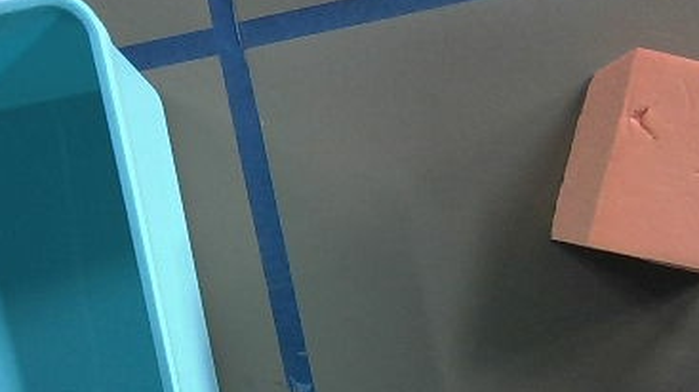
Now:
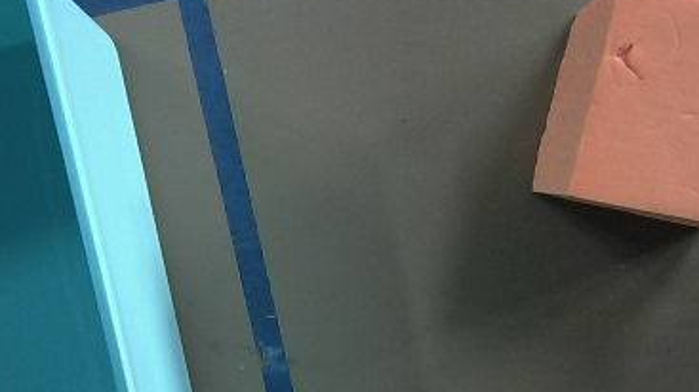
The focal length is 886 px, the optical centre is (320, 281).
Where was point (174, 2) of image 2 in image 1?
[215, 59]
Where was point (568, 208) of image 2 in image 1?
[584, 255]
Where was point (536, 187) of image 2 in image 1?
[555, 236]
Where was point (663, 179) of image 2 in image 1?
[677, 232]
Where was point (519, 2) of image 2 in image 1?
[539, 63]
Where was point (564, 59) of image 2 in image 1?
[582, 116]
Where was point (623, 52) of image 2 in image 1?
[639, 114]
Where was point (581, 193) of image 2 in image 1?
[600, 243]
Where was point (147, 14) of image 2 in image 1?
[190, 69]
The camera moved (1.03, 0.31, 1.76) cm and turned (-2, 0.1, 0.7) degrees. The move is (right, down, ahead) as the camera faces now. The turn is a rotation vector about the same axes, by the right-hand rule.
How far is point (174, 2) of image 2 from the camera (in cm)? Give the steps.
In image 1: (215, 59)
Lens distortion: small
Corrected for the turn = (215, 59) rotated by (2, -0.1, -0.7) degrees = (210, 27)
Shift in x = 210 - 174 = 36 px
Pixels from centre = 210 - 320 = -110 px
Depth = (focal length · move right - pixels from centre · move ahead) / shift = (886 · 1.03 - (-110) · 1.76) / 36 = (912.58 - (-193.6)) / 36 = 1106.18 / 36 = 30.7 cm
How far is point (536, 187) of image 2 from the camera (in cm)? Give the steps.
In image 1: (555, 236)
Lens distortion: small
Corrected for the turn = (555, 236) rotated by (2, -0.1, -0.7) degrees = (553, 202)
Shift in x = 553 - 536 = 17 px
Pixels from centre = 553 - 320 = 233 px
Depth = (focal length · move right - pixels from centre · move ahead) / shift = (886 · 1.03 - 233 · 1.76) / 17 = (912.58 - 410.08) / 17 = 502.5 / 17 = 29.6 cm
